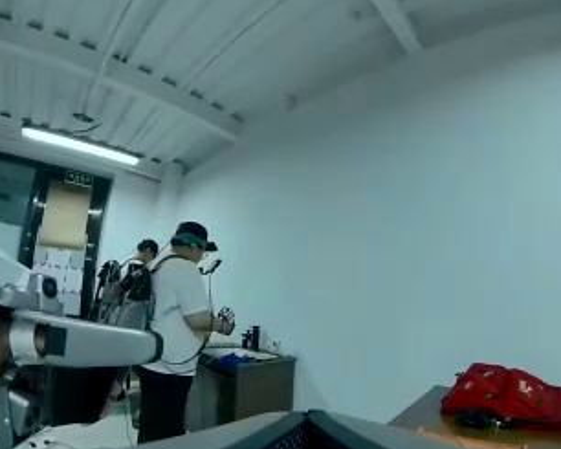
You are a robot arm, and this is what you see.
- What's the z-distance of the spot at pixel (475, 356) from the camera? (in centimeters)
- Its depth is about 93 centimeters.
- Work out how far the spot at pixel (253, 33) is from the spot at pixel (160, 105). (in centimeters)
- I get 98 centimeters.
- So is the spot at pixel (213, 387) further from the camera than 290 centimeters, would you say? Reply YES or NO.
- NO
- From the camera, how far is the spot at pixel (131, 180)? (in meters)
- Somewhere near 3.43 meters.
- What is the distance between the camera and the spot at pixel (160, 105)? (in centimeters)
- 224 centimeters.
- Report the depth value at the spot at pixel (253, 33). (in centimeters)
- About 175 centimeters.
